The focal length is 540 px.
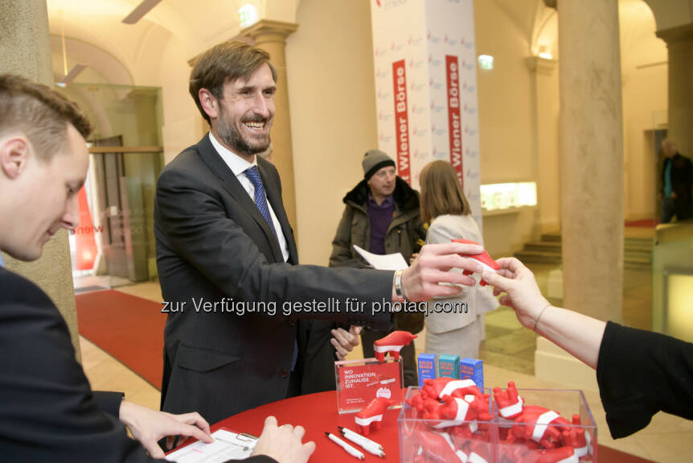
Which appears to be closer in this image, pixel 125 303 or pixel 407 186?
pixel 407 186

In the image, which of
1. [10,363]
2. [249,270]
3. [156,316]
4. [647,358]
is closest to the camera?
[10,363]

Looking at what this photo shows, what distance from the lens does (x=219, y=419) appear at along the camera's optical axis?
1.74m

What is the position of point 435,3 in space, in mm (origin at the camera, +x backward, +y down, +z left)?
(-5177, -2153, -837)

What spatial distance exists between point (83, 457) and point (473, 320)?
2.98m

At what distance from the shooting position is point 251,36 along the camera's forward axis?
27.0 ft

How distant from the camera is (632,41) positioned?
12186mm

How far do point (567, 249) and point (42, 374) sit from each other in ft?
14.4

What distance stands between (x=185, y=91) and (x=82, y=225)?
341 centimetres

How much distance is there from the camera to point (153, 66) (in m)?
11.8

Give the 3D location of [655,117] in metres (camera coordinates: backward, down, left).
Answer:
(-10.55, -2.17, -5.87)

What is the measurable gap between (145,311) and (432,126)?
571cm

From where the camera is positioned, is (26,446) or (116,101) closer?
(26,446)

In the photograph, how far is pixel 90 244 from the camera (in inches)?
427

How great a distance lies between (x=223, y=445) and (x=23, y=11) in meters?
1.99

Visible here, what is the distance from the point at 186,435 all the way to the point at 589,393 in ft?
12.7

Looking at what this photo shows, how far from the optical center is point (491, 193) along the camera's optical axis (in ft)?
36.7

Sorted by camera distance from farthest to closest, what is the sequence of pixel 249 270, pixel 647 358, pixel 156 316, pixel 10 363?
pixel 156 316 → pixel 249 270 → pixel 647 358 → pixel 10 363

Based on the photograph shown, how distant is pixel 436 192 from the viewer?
3.60 m

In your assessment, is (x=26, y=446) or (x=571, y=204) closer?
(x=26, y=446)

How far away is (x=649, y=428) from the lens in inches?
145

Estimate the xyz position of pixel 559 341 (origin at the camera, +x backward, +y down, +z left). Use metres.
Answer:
(-1.40, 0.28, -0.55)

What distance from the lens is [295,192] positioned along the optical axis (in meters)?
8.42
